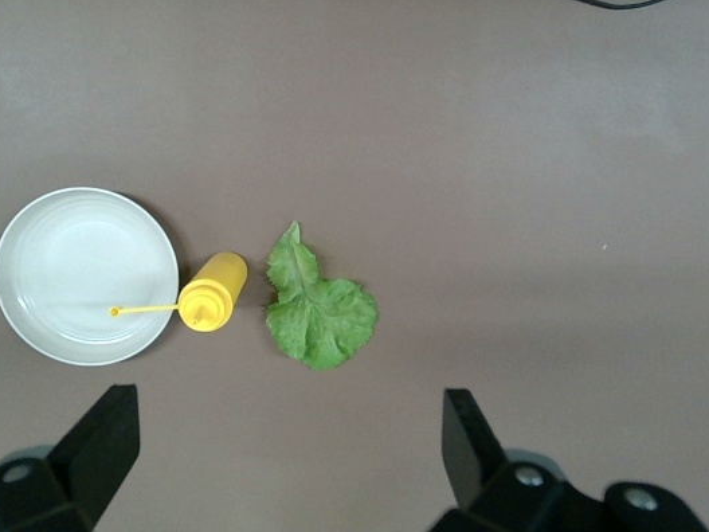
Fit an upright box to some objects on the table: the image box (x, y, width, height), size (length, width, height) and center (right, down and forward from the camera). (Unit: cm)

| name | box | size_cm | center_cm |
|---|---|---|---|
| yellow squeeze bottle | [177, 253, 70, 79] | [4.6, 4.5, 15.2] | [-13.3, 1.7, 51.7] |
| green lettuce leaf | [266, 222, 111, 149] | [15.0, 10.9, 2.6] | [-5.0, 4.5, 59.5] |

